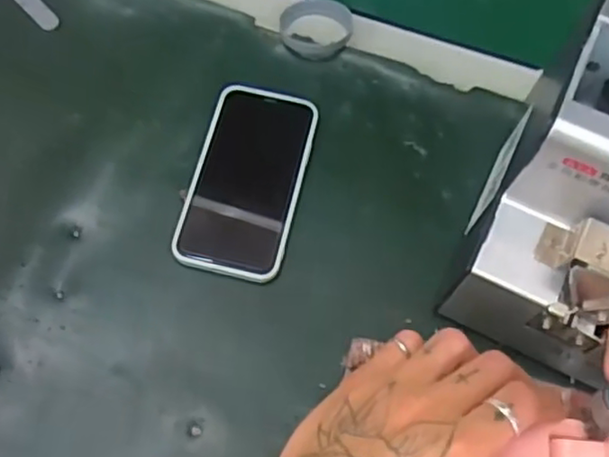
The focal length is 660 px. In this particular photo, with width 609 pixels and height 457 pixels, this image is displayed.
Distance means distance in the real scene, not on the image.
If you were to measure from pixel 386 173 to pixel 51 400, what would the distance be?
0.271 metres

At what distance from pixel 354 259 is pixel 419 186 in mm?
74

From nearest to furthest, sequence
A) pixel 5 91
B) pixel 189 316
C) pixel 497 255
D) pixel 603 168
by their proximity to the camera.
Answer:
1. pixel 603 168
2. pixel 497 255
3. pixel 189 316
4. pixel 5 91

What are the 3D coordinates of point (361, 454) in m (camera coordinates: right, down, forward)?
(0.027, 0.108, 0.315)

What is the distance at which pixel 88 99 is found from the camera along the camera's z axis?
0.488 meters

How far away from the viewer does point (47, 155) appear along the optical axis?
465 mm

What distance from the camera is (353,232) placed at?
46.1 centimetres

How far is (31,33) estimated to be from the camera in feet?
1.658

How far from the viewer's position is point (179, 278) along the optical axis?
43.7 centimetres

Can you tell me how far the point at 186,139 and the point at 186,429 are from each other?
0.204 m

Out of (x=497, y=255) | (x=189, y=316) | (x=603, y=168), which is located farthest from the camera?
(x=189, y=316)

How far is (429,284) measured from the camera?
0.447 m

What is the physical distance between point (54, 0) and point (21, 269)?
8.87 inches

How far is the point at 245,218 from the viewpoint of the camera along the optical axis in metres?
0.449

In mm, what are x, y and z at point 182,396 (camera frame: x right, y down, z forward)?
(-77, 105, 410)

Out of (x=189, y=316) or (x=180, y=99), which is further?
(x=180, y=99)

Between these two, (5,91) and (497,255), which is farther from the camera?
(5,91)

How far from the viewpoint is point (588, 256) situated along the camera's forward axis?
0.355 m

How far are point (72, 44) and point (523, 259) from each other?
0.364 metres

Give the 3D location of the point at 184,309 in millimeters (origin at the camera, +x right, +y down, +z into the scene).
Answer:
(-80, 54, 432)

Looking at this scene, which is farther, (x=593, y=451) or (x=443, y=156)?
(x=443, y=156)

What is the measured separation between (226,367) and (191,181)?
0.132 meters

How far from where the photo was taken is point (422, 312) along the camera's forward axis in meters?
0.441
